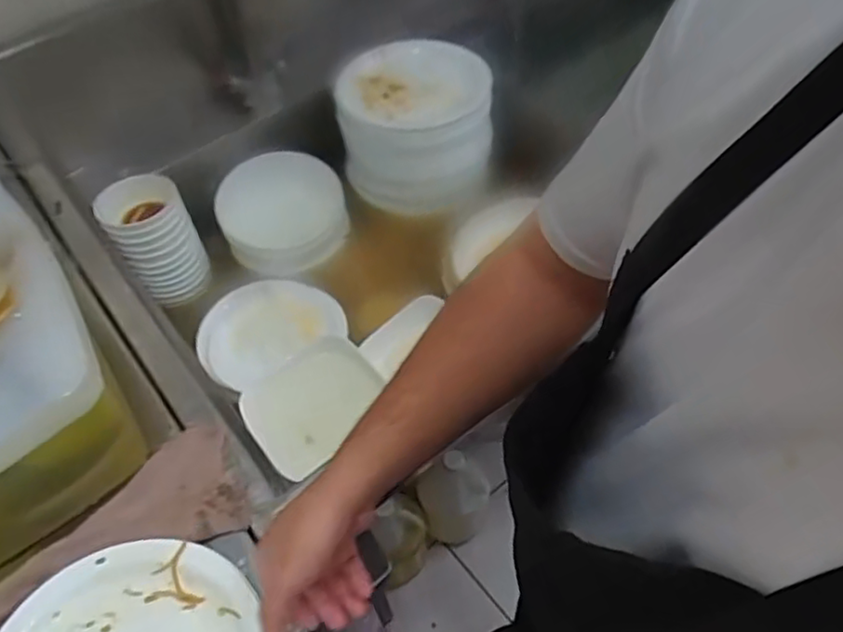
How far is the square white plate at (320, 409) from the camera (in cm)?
74.4
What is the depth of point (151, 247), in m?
0.871
